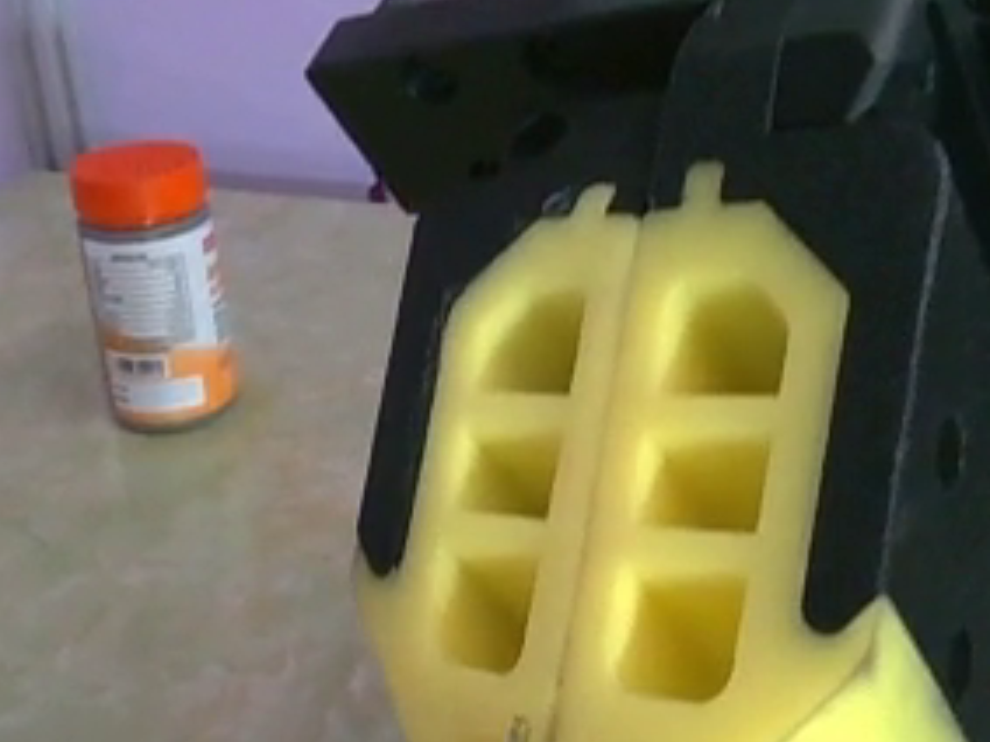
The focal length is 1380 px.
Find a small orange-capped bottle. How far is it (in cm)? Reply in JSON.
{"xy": [138, 190], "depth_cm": 51.8}
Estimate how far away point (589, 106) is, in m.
0.136
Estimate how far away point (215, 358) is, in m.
0.563
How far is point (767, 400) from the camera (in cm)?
10.5
